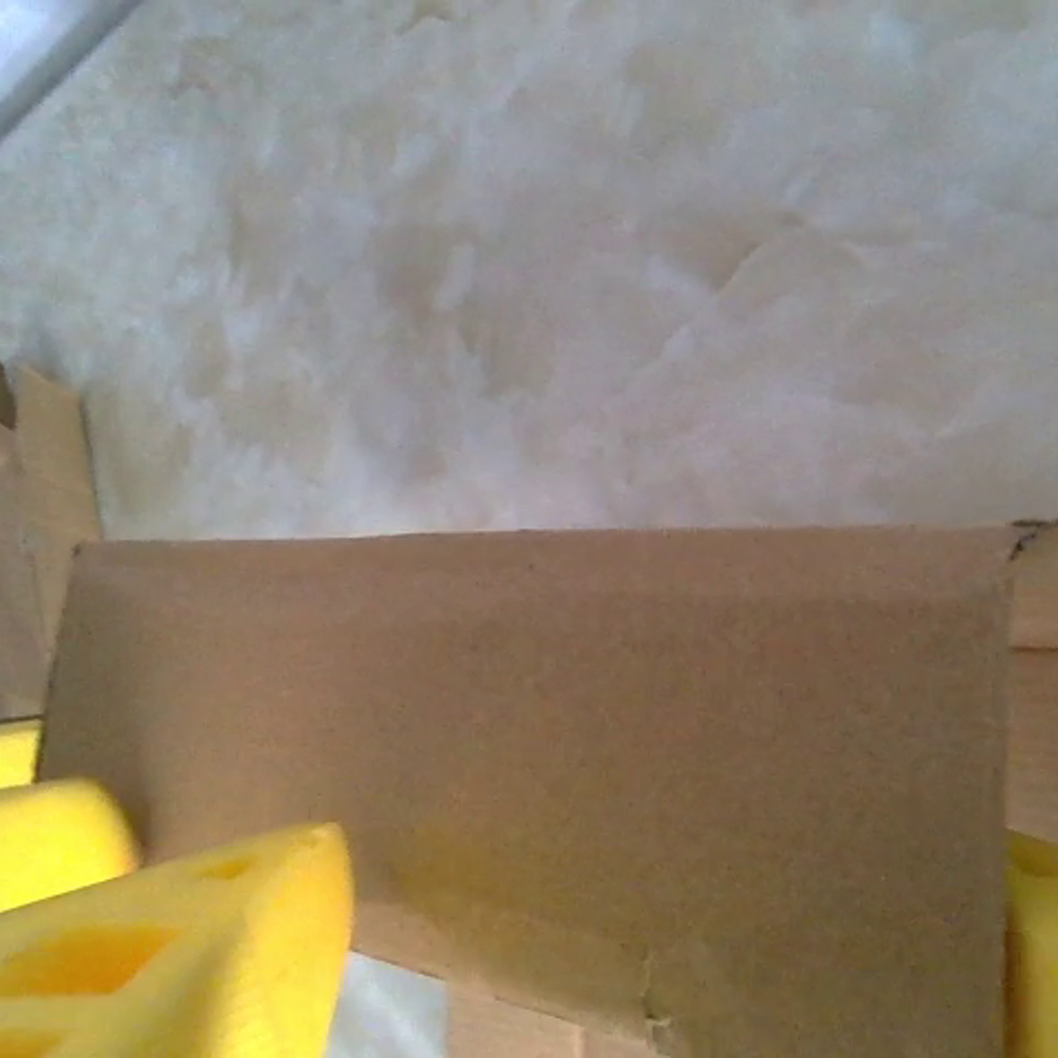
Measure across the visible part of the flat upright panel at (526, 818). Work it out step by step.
Actual span ≈ 4.8 cm
Endpoints: (526, 532), (526, 999)
Span in pixels = 999 − 532 = 467 px
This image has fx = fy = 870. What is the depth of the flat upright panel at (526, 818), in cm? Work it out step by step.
Depth = focal length × actual span / span in pixels = 870 × 4.8 / 467 = 8.9 cm
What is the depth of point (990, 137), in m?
0.21
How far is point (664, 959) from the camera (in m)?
0.08
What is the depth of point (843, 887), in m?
0.07
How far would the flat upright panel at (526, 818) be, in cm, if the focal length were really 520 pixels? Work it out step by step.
Depth = focal length × actual span / span in pixels = 520 × 4.8 / 467 = 5.3 cm
